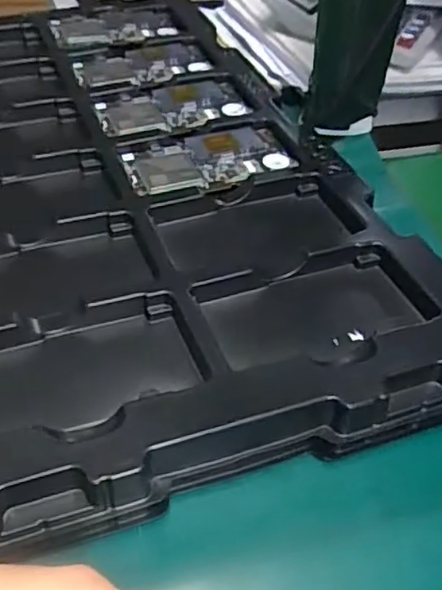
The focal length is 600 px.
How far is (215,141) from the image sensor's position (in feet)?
1.593

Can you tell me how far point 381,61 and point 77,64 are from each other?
270mm

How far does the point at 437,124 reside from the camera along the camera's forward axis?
0.690m

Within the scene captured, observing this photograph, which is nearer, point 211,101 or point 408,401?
point 408,401

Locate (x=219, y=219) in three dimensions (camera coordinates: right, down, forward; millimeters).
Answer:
(-2, -52, 427)

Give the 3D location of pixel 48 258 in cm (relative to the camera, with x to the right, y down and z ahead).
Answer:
(-11.4, -2.4, 39.9)

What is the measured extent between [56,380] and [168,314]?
0.248 feet

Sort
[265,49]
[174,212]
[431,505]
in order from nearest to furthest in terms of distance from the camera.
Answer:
[431,505] → [174,212] → [265,49]

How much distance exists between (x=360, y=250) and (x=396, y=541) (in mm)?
185

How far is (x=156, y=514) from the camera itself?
0.283 m

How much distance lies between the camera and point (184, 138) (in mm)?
488

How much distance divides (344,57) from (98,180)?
21.2 cm

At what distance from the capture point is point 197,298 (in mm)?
363

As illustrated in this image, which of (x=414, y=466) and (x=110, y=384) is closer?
(x=414, y=466)

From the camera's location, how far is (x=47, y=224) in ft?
1.308

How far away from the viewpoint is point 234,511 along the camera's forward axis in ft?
0.941

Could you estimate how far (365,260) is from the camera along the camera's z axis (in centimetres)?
39.5

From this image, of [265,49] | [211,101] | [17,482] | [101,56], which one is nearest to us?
[17,482]

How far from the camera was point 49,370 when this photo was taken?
1.122 feet

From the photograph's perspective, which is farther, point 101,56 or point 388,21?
point 101,56

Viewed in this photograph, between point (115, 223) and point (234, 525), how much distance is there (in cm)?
21.7

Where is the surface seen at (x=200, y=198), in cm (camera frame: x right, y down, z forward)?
(-1.5, -6.7, 43.2)

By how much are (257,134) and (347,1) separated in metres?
0.112
